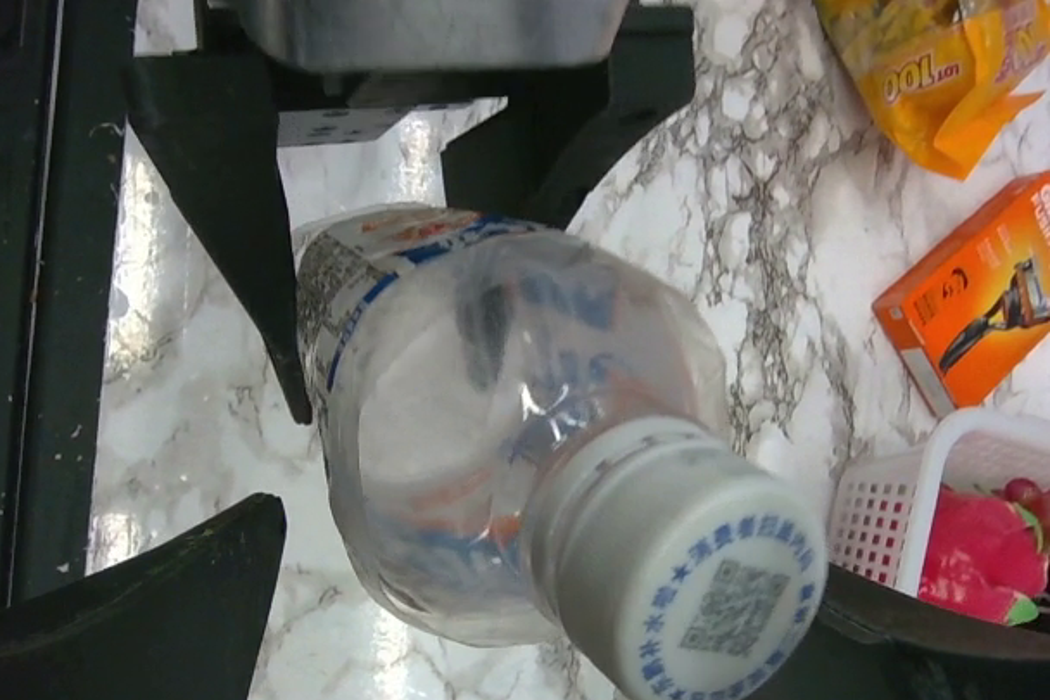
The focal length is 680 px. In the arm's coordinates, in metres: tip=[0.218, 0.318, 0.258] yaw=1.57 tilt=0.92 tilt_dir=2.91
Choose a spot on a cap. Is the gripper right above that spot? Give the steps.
Cap: pixel (679, 562)
Spot straight below the gripper: (474, 508)
Gap right in the image: about -0.003 m
Gap up in the image: about 0.005 m, after correcting for the viewing angle (in raw pixels, the point is below the landing spot)
Image right, in the arm's axes = (cos(yaw), sin(yaw)) = (cos(1.57), sin(1.57)) = (0.001, 1.000)
Image up, in the arm's axes = (-sin(yaw), cos(yaw)) = (-1.000, 0.001)
Move = gap right * image right + gap up * image up = -0.003 * (0.001, 1.000) + 0.005 * (-1.000, 0.001) = (-0.005, -0.003) m
Goal = tip + move = (0.218, 0.318) + (-0.005, -0.003) = (0.213, 0.315) m
Distance to move = sqrt((-0.005)^2 + (-0.003)^2) = 0.006 m
Lined up (within 0.02 m)? 0.006 < 0.02, so yes
